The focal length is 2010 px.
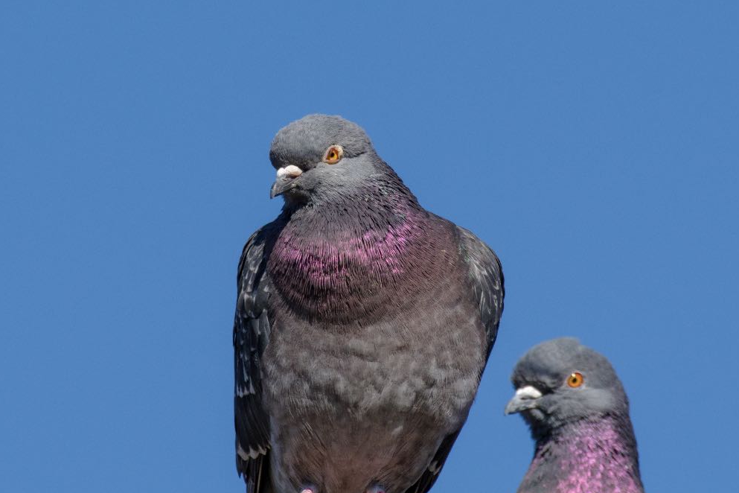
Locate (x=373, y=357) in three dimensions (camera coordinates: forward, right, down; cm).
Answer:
(1128, 2, 62)

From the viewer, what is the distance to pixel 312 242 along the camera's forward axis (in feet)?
36.9

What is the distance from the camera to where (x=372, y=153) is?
1158 centimetres

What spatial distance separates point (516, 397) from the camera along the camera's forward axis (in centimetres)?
1381

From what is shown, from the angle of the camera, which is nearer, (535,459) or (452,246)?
(452,246)

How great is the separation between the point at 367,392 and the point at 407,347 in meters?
0.35

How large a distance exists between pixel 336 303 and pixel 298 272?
282 mm

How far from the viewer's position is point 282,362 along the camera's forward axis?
1154 centimetres

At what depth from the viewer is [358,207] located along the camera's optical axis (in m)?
11.3

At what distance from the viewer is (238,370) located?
12.3m

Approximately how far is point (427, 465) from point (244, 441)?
47.3 inches

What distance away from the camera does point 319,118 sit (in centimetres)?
1149

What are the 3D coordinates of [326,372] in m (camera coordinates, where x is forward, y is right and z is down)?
(11.36, -0.24, 0.71)

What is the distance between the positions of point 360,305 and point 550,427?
2961 mm

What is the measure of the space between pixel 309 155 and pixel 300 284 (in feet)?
2.39

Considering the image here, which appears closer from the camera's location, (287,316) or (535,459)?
(287,316)

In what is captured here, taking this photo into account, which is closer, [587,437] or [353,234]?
[353,234]

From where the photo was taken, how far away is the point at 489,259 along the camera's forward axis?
1193 centimetres

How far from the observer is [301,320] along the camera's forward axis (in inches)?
448

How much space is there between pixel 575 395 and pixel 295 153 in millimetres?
3321

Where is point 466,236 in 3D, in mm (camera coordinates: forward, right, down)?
(11952, 574, -60)
